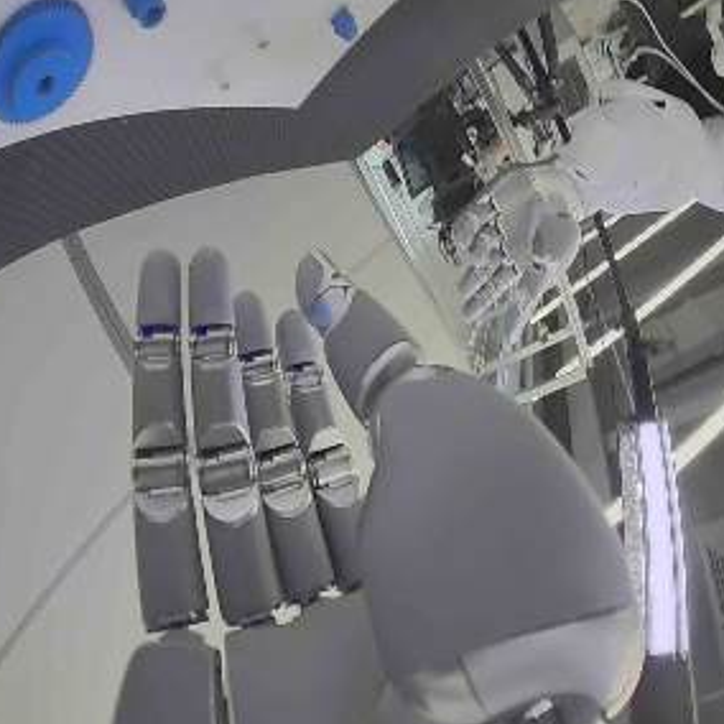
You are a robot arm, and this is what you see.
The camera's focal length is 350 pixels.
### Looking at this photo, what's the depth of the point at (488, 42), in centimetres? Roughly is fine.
Approximately 49 cm.

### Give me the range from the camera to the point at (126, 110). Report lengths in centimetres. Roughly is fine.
Roughly 20 cm from the viewpoint.

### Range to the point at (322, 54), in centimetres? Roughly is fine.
Maybe 30 cm.

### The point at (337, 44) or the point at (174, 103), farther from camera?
My answer is the point at (337, 44).

